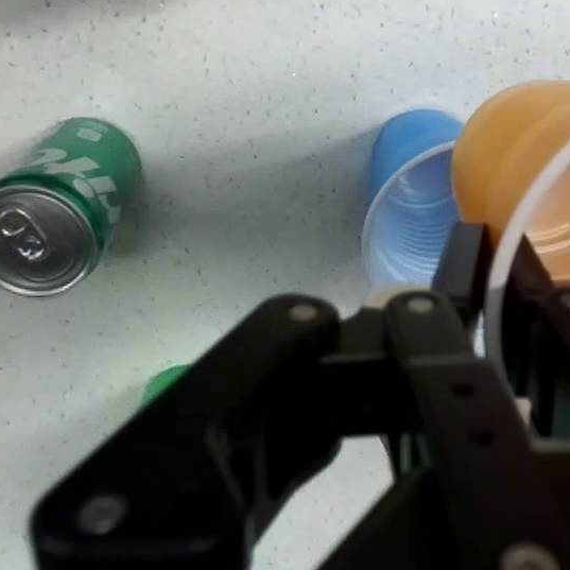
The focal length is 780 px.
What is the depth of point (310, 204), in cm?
45.3
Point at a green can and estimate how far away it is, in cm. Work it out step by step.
Pixel: (44, 221)
Endpoints: (17, 168), (102, 253)
Size in the image = sqrt((102 - 17)^2 + (253 - 168)^2) = 120 px
Physical size: about 5.1 cm
Depth = focal length * physical size / size in the image = 780 * 5.1 / 120 = 33.1 cm
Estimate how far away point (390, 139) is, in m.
0.40
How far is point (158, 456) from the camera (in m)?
0.09
